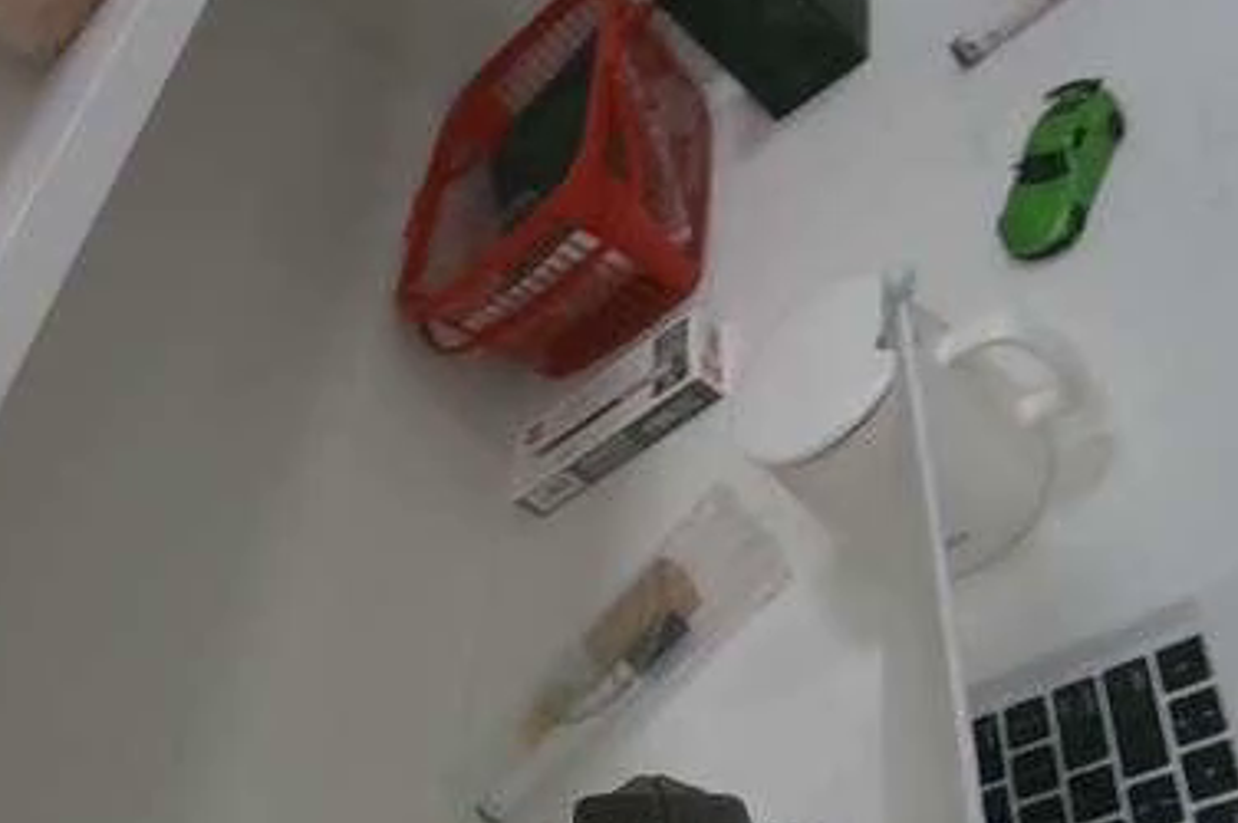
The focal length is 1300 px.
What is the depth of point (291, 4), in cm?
86.5
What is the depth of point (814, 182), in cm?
73.5
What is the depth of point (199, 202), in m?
0.733
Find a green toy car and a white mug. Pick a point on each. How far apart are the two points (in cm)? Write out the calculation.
Green toy car: pixel (1081, 130), depth: about 55.7 cm
White mug: pixel (818, 403), depth: about 47.3 cm
Gap across the image: about 18.0 cm
Depth gap = 55.7 - 47.3 = 8.4 cm
Straight-line distance = sqrt(gap across the image^2 + depth gap^2) = sqrt(18.0^2 + 8.4^2) = 19.9 cm
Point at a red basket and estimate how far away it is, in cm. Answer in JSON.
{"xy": [554, 284], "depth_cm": 75.1}
